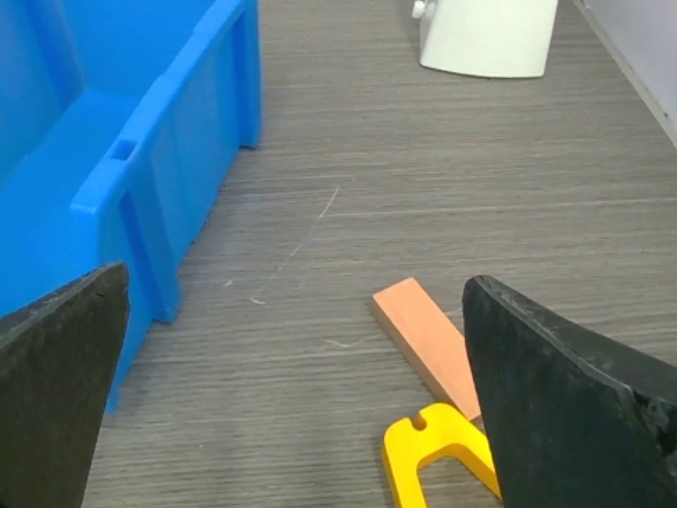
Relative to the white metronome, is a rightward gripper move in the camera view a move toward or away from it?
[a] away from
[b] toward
[b] toward
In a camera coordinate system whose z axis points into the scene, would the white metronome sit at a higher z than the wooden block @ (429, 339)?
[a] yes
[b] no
[a] yes
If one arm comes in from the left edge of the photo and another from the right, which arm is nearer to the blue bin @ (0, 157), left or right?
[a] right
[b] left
[b] left
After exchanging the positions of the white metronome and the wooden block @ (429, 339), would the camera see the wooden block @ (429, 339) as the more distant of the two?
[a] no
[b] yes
[b] yes
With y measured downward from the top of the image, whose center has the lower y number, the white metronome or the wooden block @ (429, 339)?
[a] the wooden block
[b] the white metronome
[b] the white metronome
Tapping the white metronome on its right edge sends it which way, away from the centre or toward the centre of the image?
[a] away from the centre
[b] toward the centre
[b] toward the centre
